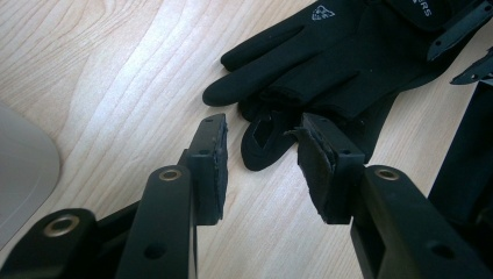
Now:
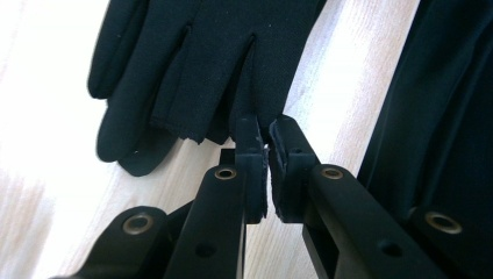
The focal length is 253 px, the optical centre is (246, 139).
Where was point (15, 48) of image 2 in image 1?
[180, 49]
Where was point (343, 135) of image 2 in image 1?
hidden
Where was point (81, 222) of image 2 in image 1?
hidden
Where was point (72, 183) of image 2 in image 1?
hidden
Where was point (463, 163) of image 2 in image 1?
out of view
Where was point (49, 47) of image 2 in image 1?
[204, 55]
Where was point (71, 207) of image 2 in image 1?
hidden
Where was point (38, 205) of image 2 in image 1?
hidden
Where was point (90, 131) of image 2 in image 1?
hidden
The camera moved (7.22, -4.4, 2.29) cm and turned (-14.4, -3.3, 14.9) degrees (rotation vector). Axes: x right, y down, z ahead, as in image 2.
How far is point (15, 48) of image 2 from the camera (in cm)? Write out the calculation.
Match in image 1: (180, 49)
Lens distortion: small
With the camera's turn undone = (180, 49) rotated by (14.4, 3.3, -14.9) degrees = (156, -7)
Shift in x = 156 - 15 = 141 px
Pixels from centre = 156 - 246 = -90 px
Depth = (focal length * move right - pixels from centre * move ahead) / shift = (253 * 7.22 - (-90) * 2.29) / 141 = (1826.66 - (-206.1)) / 141 = 2032.76 / 141 = 14.4 cm
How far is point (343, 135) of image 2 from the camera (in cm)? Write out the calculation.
Match in image 1: hidden, so can't triangulate
Depth by eye ≈ 16.1 cm
